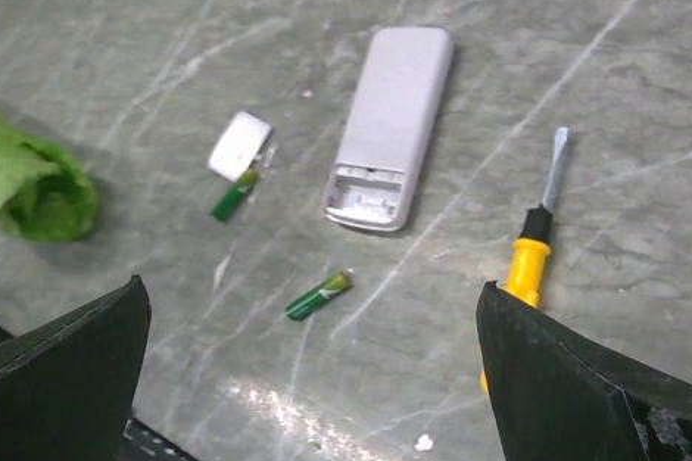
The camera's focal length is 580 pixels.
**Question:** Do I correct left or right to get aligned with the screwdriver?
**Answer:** Right.

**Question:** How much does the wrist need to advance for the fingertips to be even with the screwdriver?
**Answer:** 0.098 metres.

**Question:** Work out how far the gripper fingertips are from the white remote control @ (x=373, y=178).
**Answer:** 0.209 metres.

